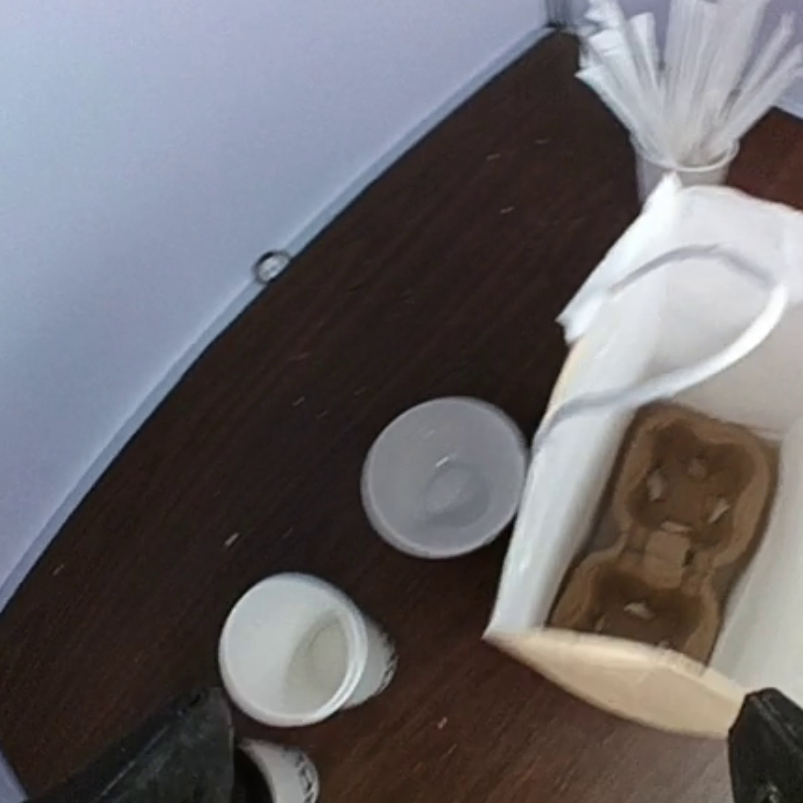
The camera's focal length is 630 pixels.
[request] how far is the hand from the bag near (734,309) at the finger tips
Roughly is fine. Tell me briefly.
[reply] Around 278mm to the bag near (734,309).
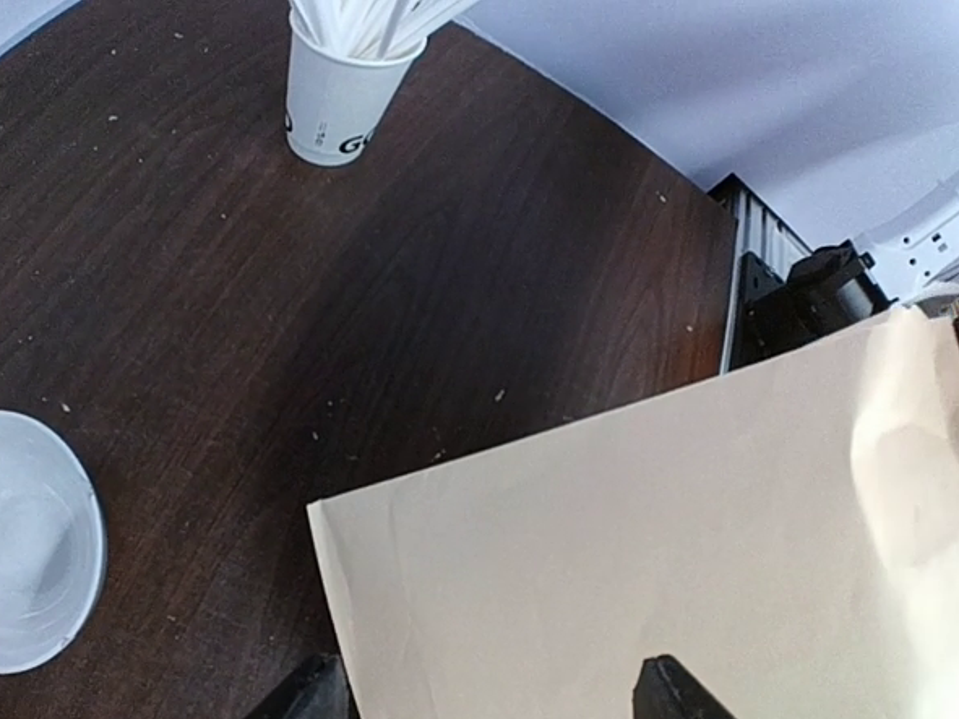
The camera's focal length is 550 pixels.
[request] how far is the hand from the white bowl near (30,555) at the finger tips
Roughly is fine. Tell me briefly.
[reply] Around 264mm to the white bowl near (30,555).
